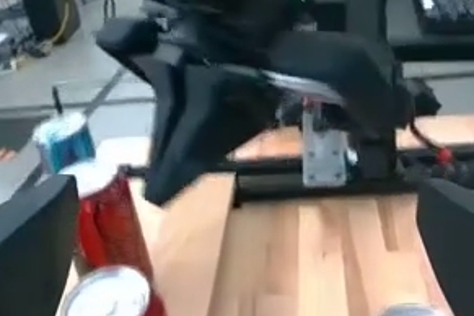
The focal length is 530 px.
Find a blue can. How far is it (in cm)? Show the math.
Position in the image: (61, 137)
Edges: (38, 151), (88, 132)
Apparent size = sqrt((88 - 38)**2 + (151 - 132)**2) = 53 px
Actual size ~ 4.9 cm
Depth = focal length * actual size / apparent size = 530 * 4.9 / 53 = 49.0 cm
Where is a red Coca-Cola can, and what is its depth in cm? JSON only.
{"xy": [111, 241], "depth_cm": 43.1}
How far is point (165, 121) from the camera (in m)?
0.29
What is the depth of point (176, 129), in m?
0.29
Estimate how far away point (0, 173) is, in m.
2.65
